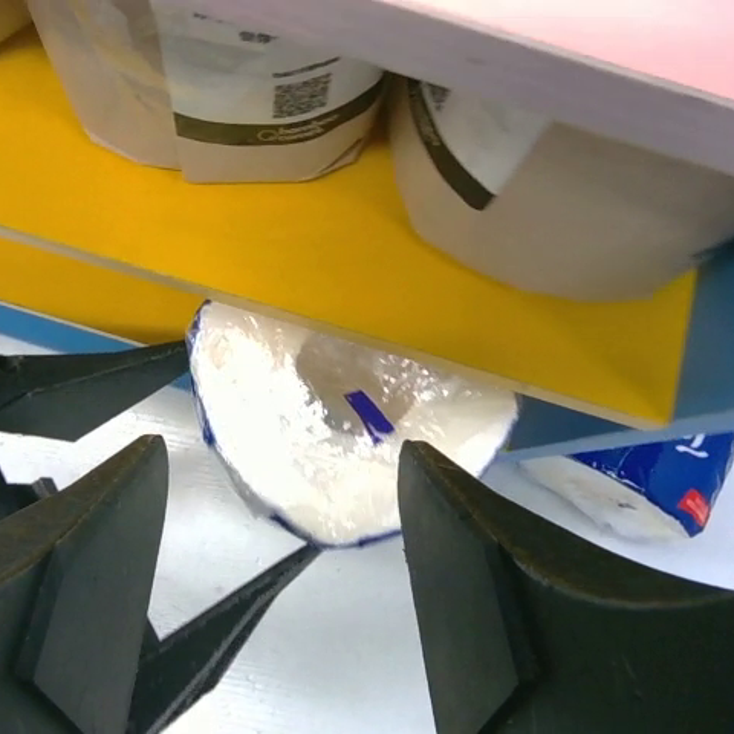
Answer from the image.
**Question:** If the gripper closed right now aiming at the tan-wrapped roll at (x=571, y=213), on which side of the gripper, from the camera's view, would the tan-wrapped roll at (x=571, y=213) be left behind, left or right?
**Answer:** Right

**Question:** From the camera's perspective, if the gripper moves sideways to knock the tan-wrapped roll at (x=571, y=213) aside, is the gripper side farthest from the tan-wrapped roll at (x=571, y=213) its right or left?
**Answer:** Left

